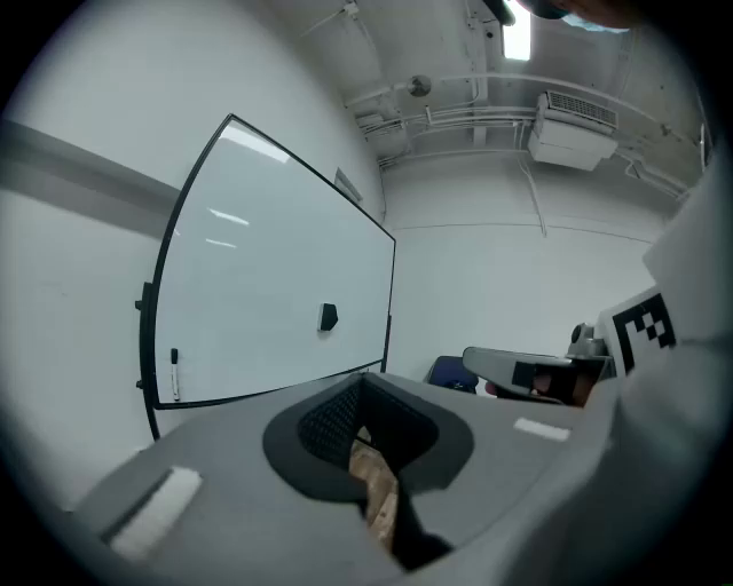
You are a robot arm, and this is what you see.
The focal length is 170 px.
Q1. At which pixel can you see a can, and how far away, in m?
A1. Can not visible.

Q2. Depth reading at the point at (462, 256)? No need to be exact.
A2. 1.6 m.

Q3. What's the distance to the eraser located at (328, 318) from the camera position? No need to be exact.
A3. 0.7 m.

